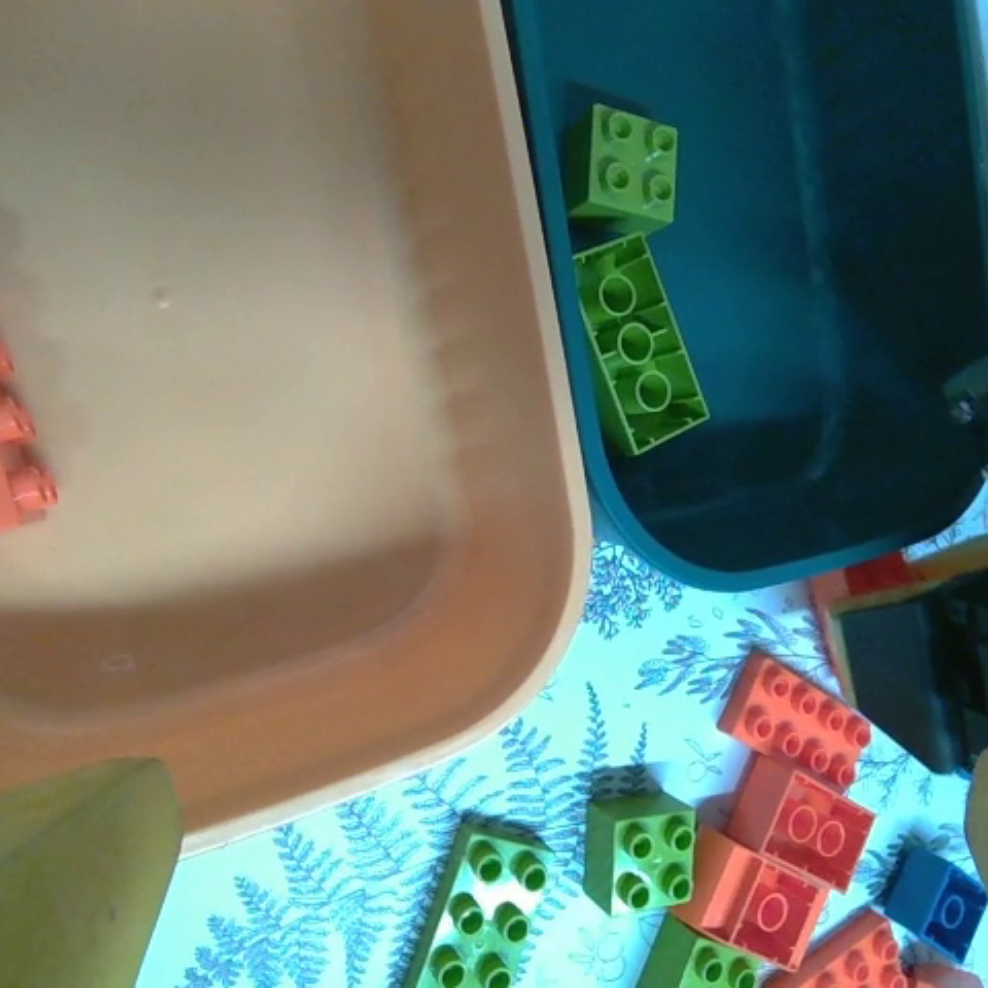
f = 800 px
Q: Compared with the spot now at the image centre, does the orange container at <248, 221> slip out of the picture later or earlier when the camera turns right?
A: earlier
Q: Suppose the image were accidentally flipped left-to-right. On which side of centre would the orange container at <248, 221> then be, right or left?
A: right
